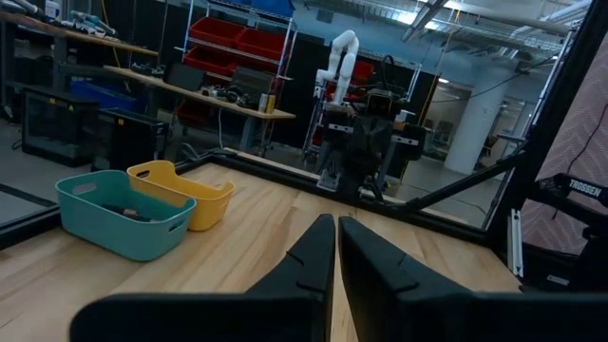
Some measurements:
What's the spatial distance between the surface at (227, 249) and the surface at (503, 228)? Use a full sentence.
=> The 3D distance between the surface at (227, 249) and the surface at (503, 228) comes to 24.8 inches.
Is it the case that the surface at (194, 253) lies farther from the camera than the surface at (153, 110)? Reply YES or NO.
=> NO
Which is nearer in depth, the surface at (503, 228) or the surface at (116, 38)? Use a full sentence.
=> Of the surface at (503, 228) and the surface at (116, 38), the one in front from the camera's view is the surface at (503, 228).
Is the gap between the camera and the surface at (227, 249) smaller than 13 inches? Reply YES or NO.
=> NO
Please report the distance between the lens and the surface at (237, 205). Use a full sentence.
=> Measured from the camera, the surface at (237, 205) is 23.3 inches away.
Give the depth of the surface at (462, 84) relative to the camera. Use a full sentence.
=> The depth at the surface at (462, 84) is 159.3 inches.
